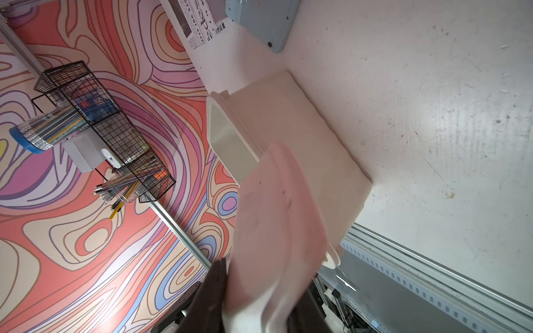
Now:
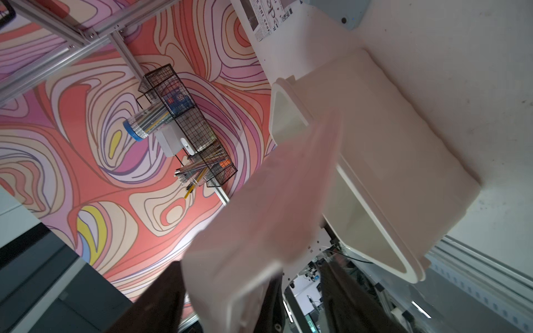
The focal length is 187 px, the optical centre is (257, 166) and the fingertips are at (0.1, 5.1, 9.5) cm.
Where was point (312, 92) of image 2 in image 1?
[245, 108]
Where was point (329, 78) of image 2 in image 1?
[260, 96]
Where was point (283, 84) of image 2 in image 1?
[217, 98]
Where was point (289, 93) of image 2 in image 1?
[223, 107]
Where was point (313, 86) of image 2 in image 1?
[245, 103]
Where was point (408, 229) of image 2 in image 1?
[327, 224]
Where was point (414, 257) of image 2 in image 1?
[332, 248]
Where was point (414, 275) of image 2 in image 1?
[332, 262]
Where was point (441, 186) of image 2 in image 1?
[347, 186]
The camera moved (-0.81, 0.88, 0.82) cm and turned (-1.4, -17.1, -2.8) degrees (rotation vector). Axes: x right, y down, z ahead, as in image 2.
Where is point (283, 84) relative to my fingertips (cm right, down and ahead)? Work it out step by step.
Match in image 1: (217, 98)
Lens distortion: small
With the camera's turn undone = (217, 98) rotated by (1.4, 17.1, 2.8) degrees = (277, 93)
Disparity in y = 93 - 84 = 9 px, too small to triangulate
Estimated depth ≈ 25.0 cm
Right of the camera ≈ 3.5 cm
Down from the camera ≈ -10.3 cm
From the fingertips = (right, down, depth) - fingertips = (3.5, -10.3, 25.0) - (0.1, 5.1, 9.5) = (3.4, -15.4, 15.5) cm
Would closing now pinch that exact spot? no
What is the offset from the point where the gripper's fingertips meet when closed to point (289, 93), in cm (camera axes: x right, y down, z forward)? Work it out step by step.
Match in image 1: (223, 107)
Lens distortion: small
With the camera's turn undone = (223, 107) rotated by (1.4, 17.1, 2.8) degrees = (282, 102)
Disparity in y = 102 - 93 = 9 px, too small to triangulate
Estimated depth ≈ 24.5 cm
Right of the camera ≈ 4.2 cm
Down from the camera ≈ -8.9 cm
From the fingertips = (right, down, depth) - fingertips = (4.2, -8.9, 24.5) - (0.1, 5.1, 9.5) = (4.1, -14.0, 15.0) cm
Would closing now pinch that exact spot? no
